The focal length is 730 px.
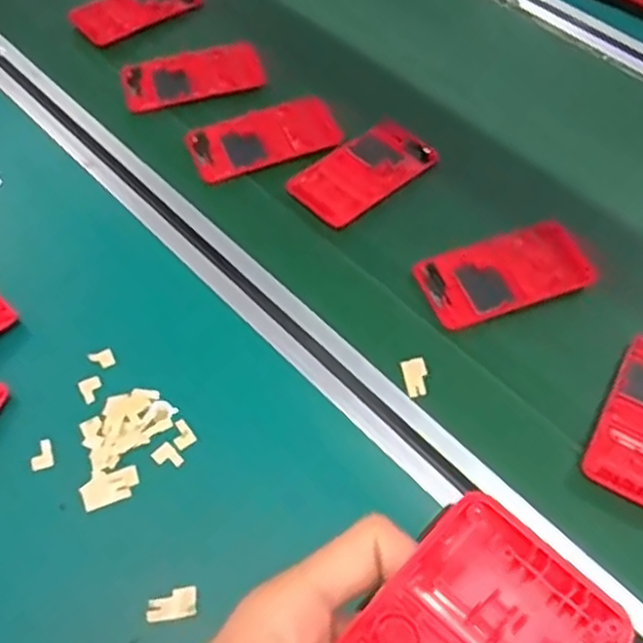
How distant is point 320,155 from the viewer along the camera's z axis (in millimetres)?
612

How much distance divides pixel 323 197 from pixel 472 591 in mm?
381

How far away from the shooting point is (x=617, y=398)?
0.481m

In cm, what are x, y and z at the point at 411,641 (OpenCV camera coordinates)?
(2.8, 10.0, 23.4)

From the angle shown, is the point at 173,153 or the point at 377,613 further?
the point at 173,153

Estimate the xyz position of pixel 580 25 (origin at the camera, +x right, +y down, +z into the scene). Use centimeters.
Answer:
(26.2, -29.9, 73.9)

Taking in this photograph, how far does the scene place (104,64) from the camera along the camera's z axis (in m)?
0.673

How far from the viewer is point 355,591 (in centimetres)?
25.0

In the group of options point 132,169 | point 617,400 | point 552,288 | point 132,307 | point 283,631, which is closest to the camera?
point 283,631

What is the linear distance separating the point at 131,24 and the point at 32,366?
339 mm

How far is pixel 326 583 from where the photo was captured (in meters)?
0.246

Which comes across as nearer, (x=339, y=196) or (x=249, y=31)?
(x=339, y=196)

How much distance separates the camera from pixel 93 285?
663mm

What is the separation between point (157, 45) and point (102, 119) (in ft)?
0.399

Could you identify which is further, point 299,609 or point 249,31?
point 249,31

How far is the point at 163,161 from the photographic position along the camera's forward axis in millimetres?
630

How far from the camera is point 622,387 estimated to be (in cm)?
48.6

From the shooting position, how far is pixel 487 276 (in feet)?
1.758

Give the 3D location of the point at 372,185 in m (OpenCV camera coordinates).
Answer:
(0.041, -0.109, 0.588)

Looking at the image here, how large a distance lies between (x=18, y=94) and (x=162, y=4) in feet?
0.600

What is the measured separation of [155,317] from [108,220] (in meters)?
0.106

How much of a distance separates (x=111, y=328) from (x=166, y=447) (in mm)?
263

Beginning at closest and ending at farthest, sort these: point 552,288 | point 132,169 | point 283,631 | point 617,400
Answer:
point 283,631
point 617,400
point 552,288
point 132,169
